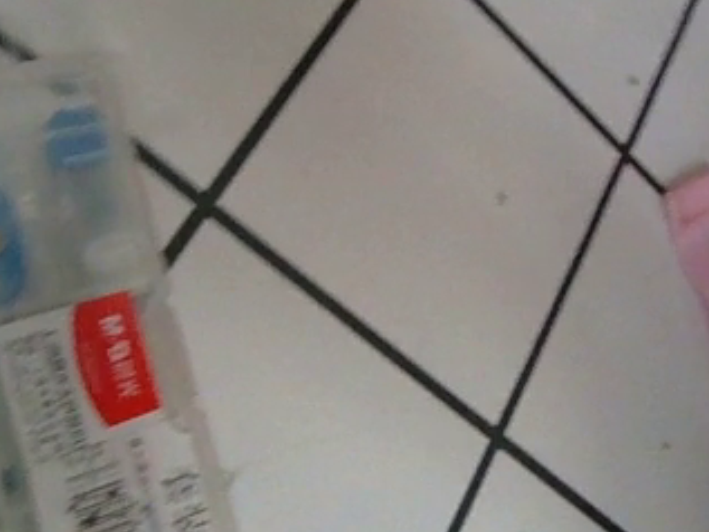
Q: Please tell me whether point (135, 88) or the pencil case seen at (70, 390) is farther from the camera.
A: point (135, 88)
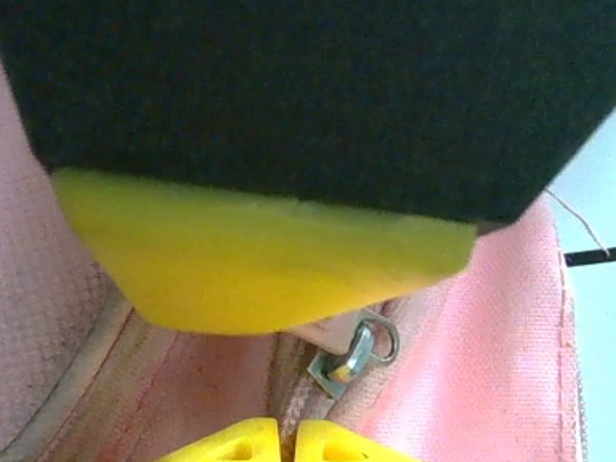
Q: Please tell me whether point (498, 360) or point (466, 52) is farther from the camera.
A: point (498, 360)
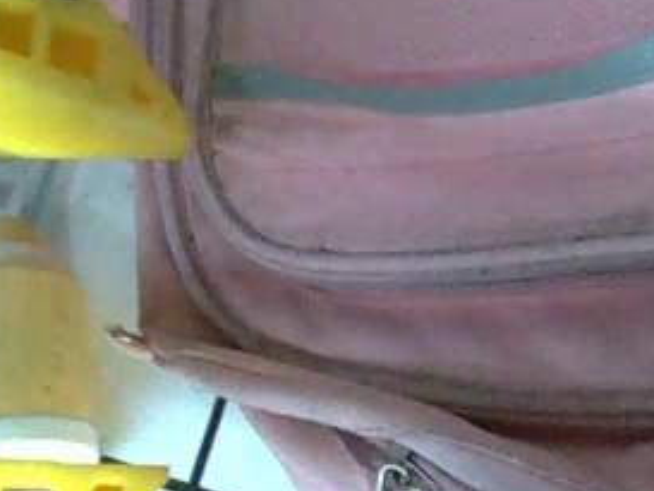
Q: Please tell me whether point (77, 68) or point (259, 128) is farther from the camera.
A: point (259, 128)
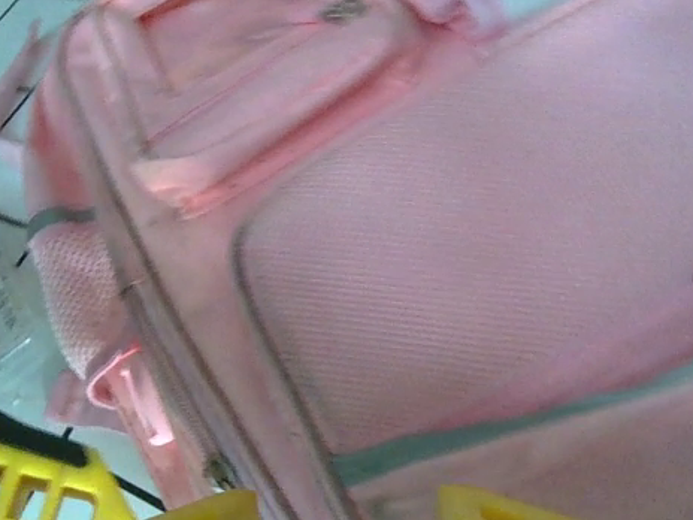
Q: Please tell me whether point (45, 178) or the pink backpack seen at (498, 236) is farther from the camera.
A: point (45, 178)
